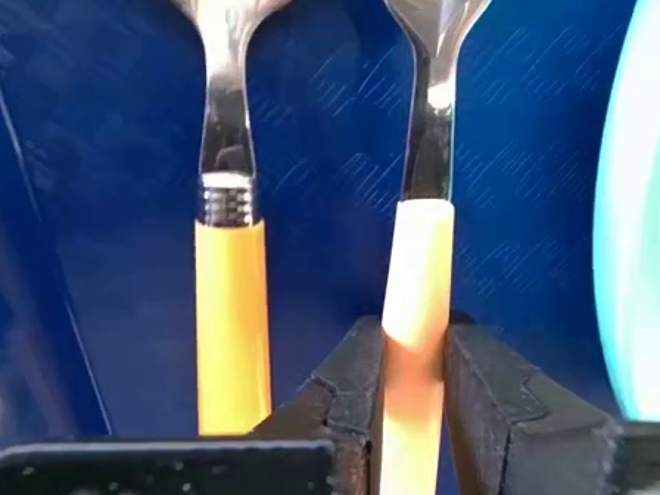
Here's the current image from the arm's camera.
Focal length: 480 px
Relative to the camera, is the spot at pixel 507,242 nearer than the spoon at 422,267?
No.
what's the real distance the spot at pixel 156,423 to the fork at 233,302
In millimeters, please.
Roughly 42 millimeters.
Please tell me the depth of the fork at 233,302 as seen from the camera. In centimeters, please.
It's 10 centimeters away.
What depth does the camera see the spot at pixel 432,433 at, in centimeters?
10 centimeters.
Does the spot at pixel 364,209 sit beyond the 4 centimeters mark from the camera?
Yes.
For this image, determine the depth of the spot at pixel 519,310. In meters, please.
The camera is 0.12 meters from the spot at pixel 519,310.
